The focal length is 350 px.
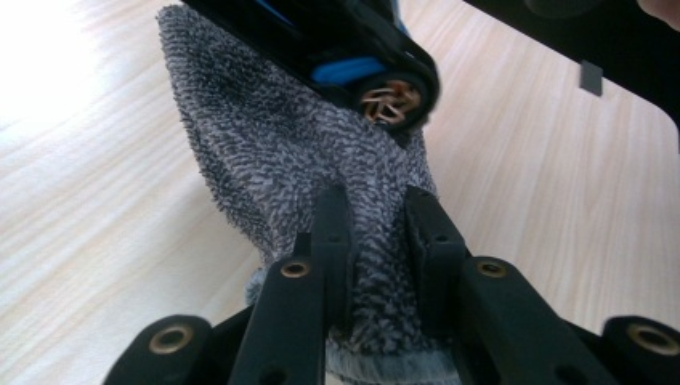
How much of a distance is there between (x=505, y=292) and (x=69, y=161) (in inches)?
7.83

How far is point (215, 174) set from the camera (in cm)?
12.2

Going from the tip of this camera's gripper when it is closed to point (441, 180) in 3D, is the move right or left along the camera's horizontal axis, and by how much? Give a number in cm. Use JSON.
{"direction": "right", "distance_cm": 5.5}

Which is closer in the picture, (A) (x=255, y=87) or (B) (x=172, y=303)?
(A) (x=255, y=87)

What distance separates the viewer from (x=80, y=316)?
13.9cm

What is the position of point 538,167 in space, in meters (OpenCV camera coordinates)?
(0.141, -0.018, 0.247)

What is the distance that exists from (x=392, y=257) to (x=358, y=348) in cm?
2.2

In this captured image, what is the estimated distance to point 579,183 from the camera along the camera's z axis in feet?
0.818

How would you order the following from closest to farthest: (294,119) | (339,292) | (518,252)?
(339,292) → (294,119) → (518,252)

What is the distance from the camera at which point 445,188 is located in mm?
217

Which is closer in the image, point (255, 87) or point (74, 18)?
point (255, 87)

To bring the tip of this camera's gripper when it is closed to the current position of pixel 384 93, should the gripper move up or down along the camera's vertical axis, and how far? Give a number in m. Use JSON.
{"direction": "up", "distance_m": 0.035}

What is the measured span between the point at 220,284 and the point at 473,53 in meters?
0.279

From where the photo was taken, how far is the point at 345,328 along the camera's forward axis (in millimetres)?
79

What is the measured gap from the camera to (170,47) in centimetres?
10.8

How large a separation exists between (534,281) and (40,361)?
0.233 metres

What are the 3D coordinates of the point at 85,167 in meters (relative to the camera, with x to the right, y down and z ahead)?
(-0.126, -0.012, 0.171)

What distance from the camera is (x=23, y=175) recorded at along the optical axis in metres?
0.162

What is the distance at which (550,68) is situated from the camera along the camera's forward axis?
1.057 ft

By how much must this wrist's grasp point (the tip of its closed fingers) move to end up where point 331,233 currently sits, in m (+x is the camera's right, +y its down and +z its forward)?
(-0.012, 0.002, -0.037)

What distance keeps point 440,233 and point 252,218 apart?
0.228 feet

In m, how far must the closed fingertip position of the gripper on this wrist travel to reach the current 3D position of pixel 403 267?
0.032

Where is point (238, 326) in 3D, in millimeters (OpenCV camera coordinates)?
(-20, 27, 69)

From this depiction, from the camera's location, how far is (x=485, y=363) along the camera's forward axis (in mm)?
65

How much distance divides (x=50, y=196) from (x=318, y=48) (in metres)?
0.154

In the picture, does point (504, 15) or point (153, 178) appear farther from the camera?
point (504, 15)

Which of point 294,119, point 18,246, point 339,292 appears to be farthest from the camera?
point 18,246
